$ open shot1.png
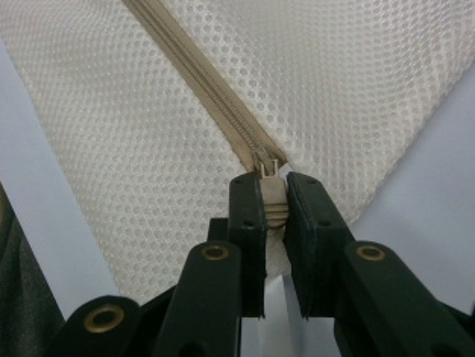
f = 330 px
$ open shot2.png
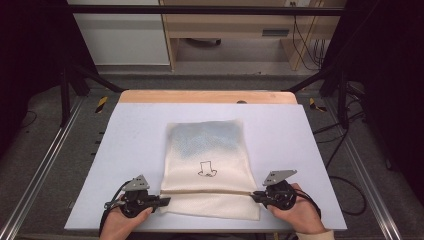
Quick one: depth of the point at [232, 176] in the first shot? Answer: 10.5 centimeters
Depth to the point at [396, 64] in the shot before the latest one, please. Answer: 12.8 centimeters
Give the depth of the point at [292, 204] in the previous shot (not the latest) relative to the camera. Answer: 8.8 centimeters
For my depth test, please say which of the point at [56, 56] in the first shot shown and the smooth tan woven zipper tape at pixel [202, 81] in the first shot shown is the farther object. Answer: The point at [56, 56] in the first shot shown
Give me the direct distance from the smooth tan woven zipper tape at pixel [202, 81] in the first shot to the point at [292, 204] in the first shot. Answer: 5.9 centimeters
